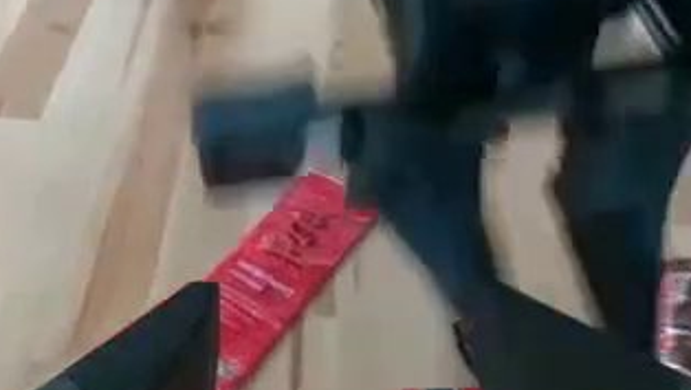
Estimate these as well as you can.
Of pixel [659, 239] and pixel [93, 12], the one farther from the camera is pixel [93, 12].
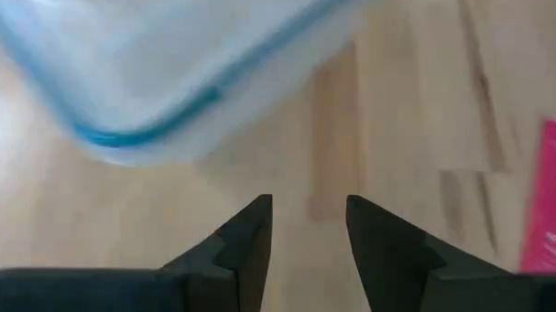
Of pixel [466, 279] and pixel [528, 269], the one farther from the camera is pixel [528, 269].
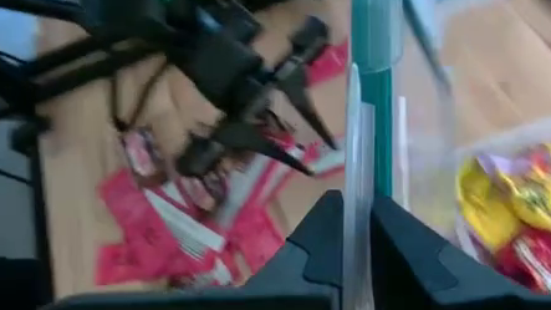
Of pixel [521, 173] and pixel [54, 270], the one farther from the camera is pixel [54, 270].
